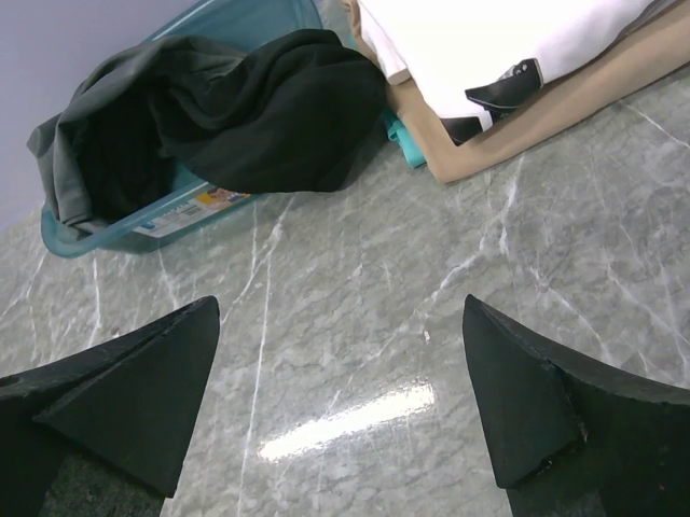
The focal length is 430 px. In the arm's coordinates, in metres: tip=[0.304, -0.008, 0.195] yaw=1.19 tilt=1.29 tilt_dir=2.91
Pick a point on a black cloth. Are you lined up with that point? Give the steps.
Black cloth: pixel (276, 119)
Where the gripper would land if lowered straight down: (467, 368)
Offset right in the picture ~ -0.106 m
Offset up in the picture ~ 0.184 m
Picture right, in the arm's axes = (cos(yaw), sin(yaw)) = (cos(1.19), sin(1.19)) = (0.372, 0.928)
Picture up, in the arm's axes = (-sin(yaw), cos(yaw)) = (-0.928, 0.372)
Move = offset right * picture right + offset up * picture up = -0.106 * (0.372, 0.928) + 0.184 * (-0.928, 0.372) = (-0.210, -0.030) m
Target = tip + move = (0.304, -0.008) + (-0.210, -0.030) = (0.094, -0.038) m
Length of the move = sqrt((-0.210)**2 + (-0.030)**2) = 0.212 m
Lined up (within 0.02 m)? 0.212 >= 0.02, so no
